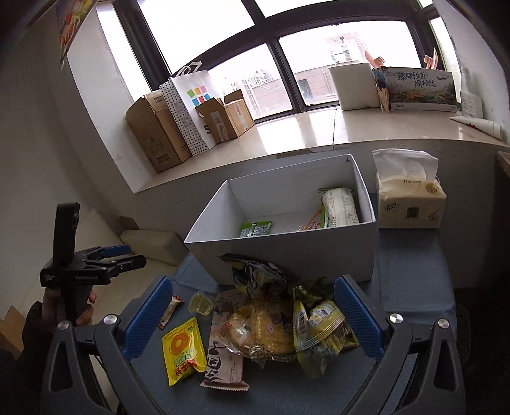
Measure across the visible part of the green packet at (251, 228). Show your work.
Physical size ~ 7.2 cm
Edges: (240, 230), (270, 227)
Apparent size = sqrt((270 - 240)**2 + (230 - 227)**2) = 30 px
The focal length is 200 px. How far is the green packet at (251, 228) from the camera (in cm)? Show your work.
Depth = focal length * physical size / apparent size = 200 * 7.2 / 30 = 48.0 cm
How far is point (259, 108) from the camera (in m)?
0.925
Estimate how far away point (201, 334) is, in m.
0.296
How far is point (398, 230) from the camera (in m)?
0.293
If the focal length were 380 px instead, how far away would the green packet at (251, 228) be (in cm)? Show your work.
Depth = focal length * physical size / apparent size = 380 * 7.2 / 30 = 91.2 cm
